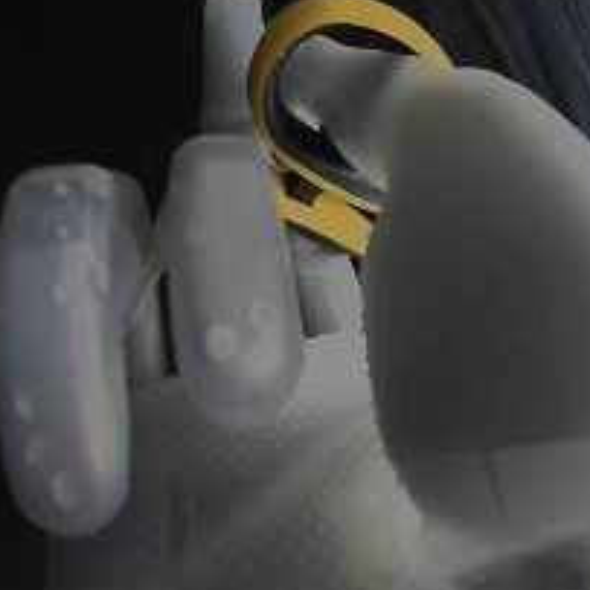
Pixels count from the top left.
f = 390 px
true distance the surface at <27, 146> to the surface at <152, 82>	0.164 m
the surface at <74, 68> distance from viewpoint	0.398 m
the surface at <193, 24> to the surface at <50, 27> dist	0.185 m
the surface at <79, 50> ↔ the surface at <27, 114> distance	0.086 m
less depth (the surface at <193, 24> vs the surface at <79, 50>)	the surface at <79, 50>
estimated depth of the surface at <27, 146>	0.390 m
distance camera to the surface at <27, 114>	0.384 m
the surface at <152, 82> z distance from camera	0.445 m
